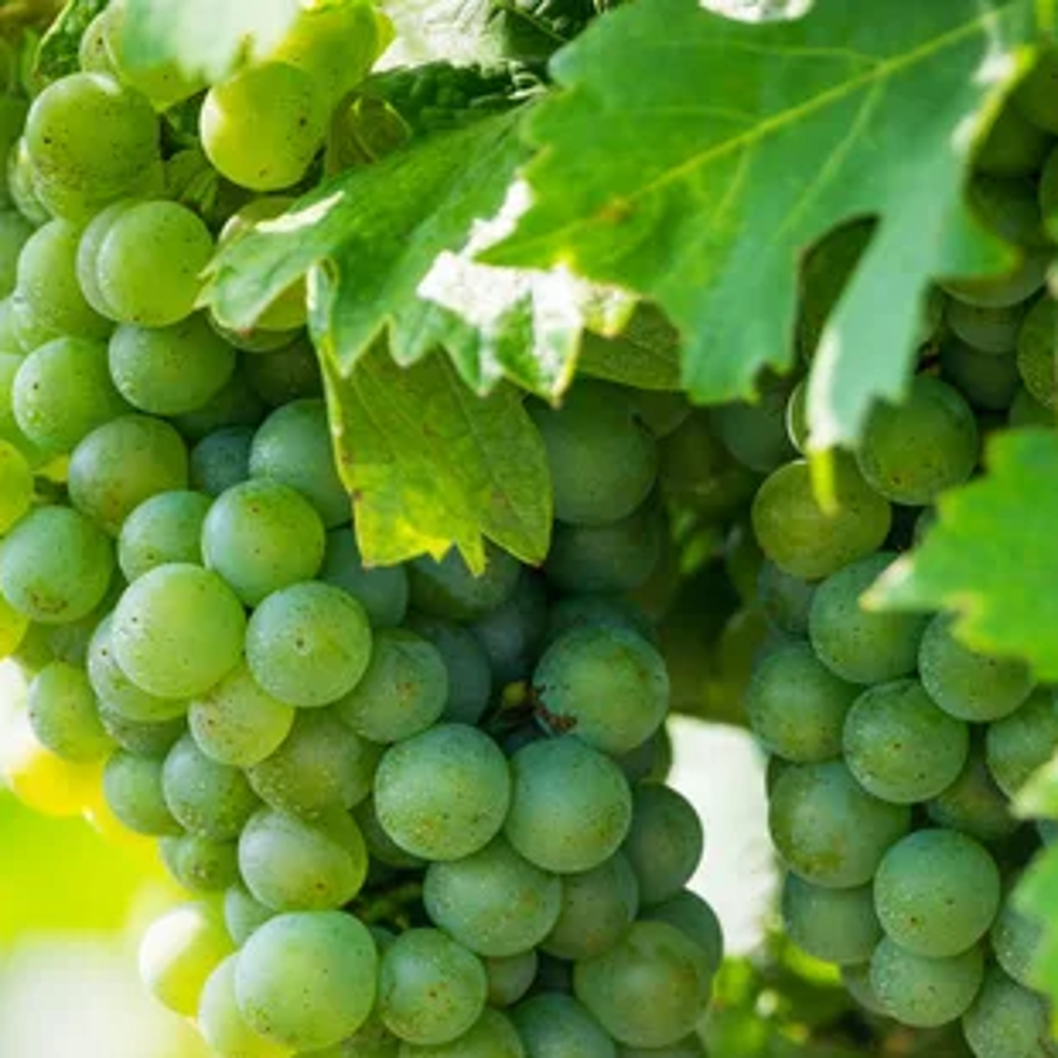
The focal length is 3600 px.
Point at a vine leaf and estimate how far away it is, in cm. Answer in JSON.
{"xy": [421, 267], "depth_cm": 38.2}
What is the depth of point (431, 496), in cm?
39.6
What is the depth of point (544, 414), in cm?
40.9
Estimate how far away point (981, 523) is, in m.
0.338
